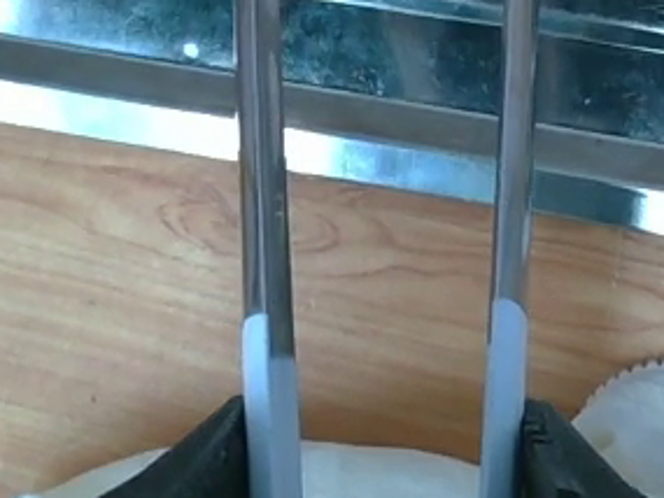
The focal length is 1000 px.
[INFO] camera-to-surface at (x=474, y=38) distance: 9 inches.
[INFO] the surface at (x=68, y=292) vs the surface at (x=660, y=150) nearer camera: The surface at (x=660, y=150).
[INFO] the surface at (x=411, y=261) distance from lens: 10 inches.
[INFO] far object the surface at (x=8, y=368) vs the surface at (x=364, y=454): The surface at (x=8, y=368).
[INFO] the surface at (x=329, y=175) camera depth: 9 inches.
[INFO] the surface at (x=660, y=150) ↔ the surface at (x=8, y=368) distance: 7 inches.
